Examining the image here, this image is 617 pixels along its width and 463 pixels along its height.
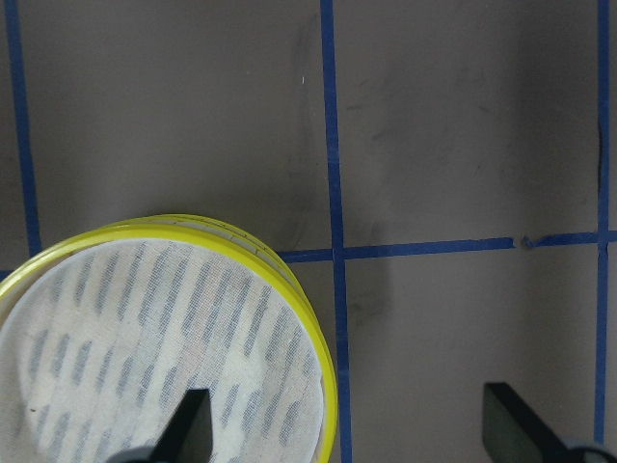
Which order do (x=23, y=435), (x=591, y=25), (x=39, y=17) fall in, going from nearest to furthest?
(x=23, y=435), (x=39, y=17), (x=591, y=25)

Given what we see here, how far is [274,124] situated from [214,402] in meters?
0.214

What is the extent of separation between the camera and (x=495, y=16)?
0.369m

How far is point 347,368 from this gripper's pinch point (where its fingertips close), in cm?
23.7

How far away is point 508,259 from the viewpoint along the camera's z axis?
0.390 m

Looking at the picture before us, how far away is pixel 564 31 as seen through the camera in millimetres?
375

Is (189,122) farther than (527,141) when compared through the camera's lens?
No

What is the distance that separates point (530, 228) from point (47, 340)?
14.97 inches

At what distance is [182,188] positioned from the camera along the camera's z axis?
36.2 centimetres

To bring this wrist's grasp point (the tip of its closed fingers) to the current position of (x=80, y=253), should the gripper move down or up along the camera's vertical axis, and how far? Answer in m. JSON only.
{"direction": "up", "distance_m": 0.045}

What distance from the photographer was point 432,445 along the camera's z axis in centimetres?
40.0

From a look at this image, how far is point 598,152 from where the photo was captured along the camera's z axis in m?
0.388

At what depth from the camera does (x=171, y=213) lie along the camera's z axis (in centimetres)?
36.1

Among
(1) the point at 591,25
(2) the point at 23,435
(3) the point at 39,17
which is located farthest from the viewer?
(1) the point at 591,25

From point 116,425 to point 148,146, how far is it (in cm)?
20.6

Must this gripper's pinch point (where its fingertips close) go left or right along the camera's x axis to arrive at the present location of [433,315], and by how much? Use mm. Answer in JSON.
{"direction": "right", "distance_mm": 93}

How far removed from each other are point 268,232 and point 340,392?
15.3 centimetres

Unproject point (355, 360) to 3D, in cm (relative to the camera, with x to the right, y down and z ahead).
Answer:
(3.6, 11.4, 38.7)

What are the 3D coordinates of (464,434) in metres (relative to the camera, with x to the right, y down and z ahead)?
(0.135, 0.186, 0.402)

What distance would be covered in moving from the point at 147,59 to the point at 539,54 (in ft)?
1.061

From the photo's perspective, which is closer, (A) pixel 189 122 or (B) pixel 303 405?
(B) pixel 303 405

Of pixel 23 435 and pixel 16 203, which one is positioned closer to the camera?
pixel 23 435

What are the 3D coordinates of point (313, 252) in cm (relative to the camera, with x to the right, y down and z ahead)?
(0.0, 2.0, 37.5)

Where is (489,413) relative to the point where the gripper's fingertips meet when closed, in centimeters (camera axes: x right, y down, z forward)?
(4.5, -0.1, -1.8)

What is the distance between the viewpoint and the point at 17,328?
10.75 inches

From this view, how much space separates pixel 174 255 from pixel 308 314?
93 millimetres

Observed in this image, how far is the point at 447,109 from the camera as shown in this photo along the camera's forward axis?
14.71 inches
